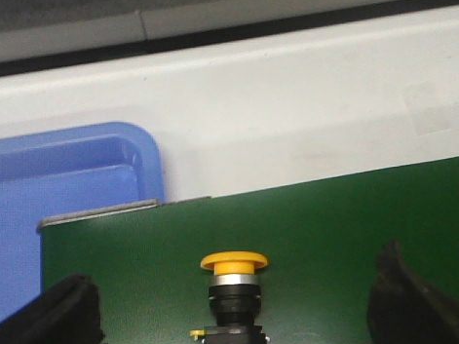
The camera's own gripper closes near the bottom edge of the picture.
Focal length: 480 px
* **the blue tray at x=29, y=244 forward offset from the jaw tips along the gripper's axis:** 228 mm
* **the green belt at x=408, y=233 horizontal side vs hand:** right
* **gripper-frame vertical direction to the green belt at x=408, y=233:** down
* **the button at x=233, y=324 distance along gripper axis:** 117 mm
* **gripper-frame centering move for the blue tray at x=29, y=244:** left by 148 mm and down by 89 mm
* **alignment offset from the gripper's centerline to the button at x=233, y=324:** right by 2 mm and down by 83 mm
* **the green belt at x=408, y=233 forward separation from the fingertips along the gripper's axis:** 161 mm
